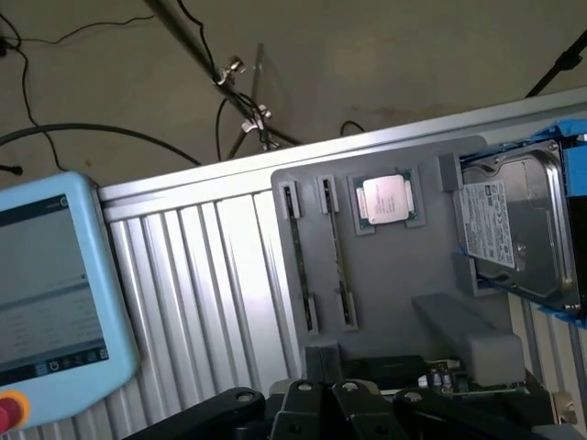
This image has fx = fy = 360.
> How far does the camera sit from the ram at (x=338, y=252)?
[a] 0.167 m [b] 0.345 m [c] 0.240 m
b
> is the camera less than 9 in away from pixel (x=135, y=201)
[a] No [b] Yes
a
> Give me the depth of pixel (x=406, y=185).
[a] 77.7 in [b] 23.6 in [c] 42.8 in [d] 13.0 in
d
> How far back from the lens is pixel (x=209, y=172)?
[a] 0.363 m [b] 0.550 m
a
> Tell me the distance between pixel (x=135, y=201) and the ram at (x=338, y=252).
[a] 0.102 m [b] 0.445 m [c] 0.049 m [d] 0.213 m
d
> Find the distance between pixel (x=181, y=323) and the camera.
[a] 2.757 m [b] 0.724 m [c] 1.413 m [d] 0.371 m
d
